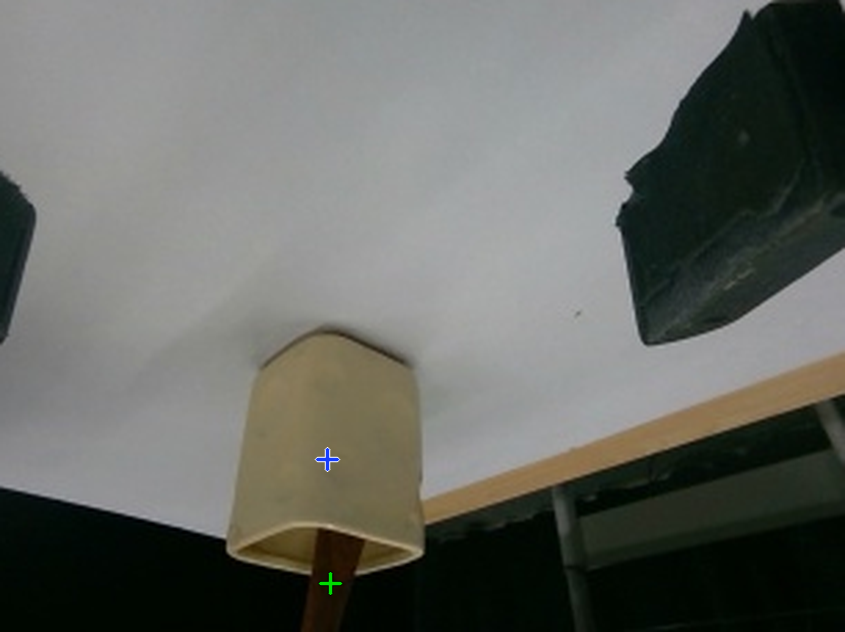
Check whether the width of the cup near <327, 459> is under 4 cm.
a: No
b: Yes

a

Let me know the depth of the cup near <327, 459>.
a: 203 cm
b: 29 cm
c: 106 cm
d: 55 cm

b

